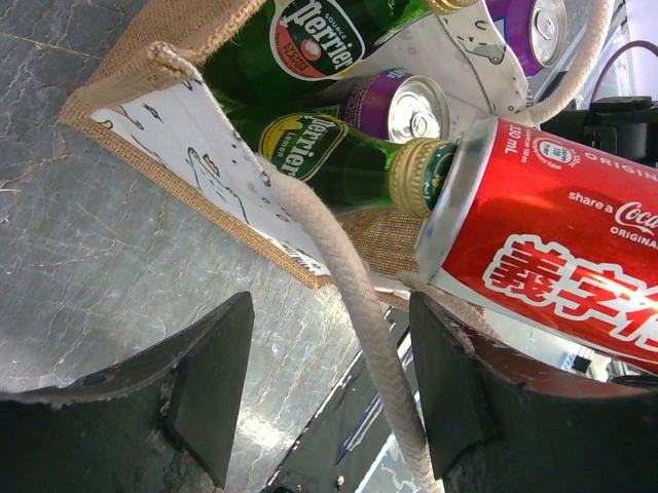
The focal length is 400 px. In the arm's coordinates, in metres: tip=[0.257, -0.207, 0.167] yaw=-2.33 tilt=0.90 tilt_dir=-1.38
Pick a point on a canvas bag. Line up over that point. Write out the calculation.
Canvas bag: pixel (147, 105)
Where the gripper would land: (193, 240)
Offset right in the picture ≈ -0.048 m
Offset up in the picture ≈ 0.071 m
Picture right, in the arm's axes = (cos(yaw), sin(yaw)) = (cos(-2.33), sin(-2.33)) = (-0.688, -0.725)
Picture up, in the arm's axes = (-sin(yaw), cos(yaw)) = (0.725, -0.688)
Move = offset right * picture right + offset up * picture up = -0.048 * (-0.688, -0.725) + 0.071 * (0.725, -0.688) = (0.084, -0.014) m
Target = tip + move = (0.257, -0.207) + (0.084, -0.014) = (0.341, -0.221) m
Length of the move = sqrt(0.084^2 + (-0.014)^2) = 0.085 m
Lined up before moving (within 0.02 m)? 0.085 >= 0.02, so no
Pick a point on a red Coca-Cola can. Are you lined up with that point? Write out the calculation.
Red Coca-Cola can: pixel (540, 233)
Where the gripper would land: (193, 240)
Offset right in the picture ≈ 0.035 m
Offset up in the picture ≈ 0.027 m
Picture right, in the arm's axes = (cos(yaw), sin(yaw)) = (cos(-2.33), sin(-2.33)) = (-0.688, -0.725)
Picture up, in the arm's axes = (-sin(yaw), cos(yaw)) = (0.725, -0.688)
Move = offset right * picture right + offset up * picture up = 0.035 * (-0.688, -0.725) + 0.027 * (0.725, -0.688) = (-0.005, -0.044) m
Target = tip + move = (0.257, -0.207) + (-0.005, -0.044) = (0.252, -0.251) m
Length of the move = sqrt((-0.005)^2 + (-0.044)^2) = 0.044 m
Lined up (within 0.02 m)? 0.044 >= 0.02, so no
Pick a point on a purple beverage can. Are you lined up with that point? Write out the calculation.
Purple beverage can: pixel (531, 25)
Where the gripper would land: (193, 240)
Offset right in the picture ≈ 0.210 m
Offset up in the picture ≈ 0.148 m
Picture right, in the arm's axes = (cos(yaw), sin(yaw)) = (cos(-2.33), sin(-2.33)) = (-0.688, -0.725)
Picture up, in the arm's axes = (-sin(yaw), cos(yaw)) = (0.725, -0.688)
Move = offset right * picture right + offset up * picture up = 0.210 * (-0.688, -0.725) + 0.148 * (0.725, -0.688) = (-0.037, -0.254) m
Target = tip + move = (0.257, -0.207) + (-0.037, -0.254) = (0.220, -0.461) m
Length of the move = sqrt((-0.037)^2 + (-0.254)^2) = 0.257 m
Lined up (within 0.02 m)? 0.257 >= 0.02, so no
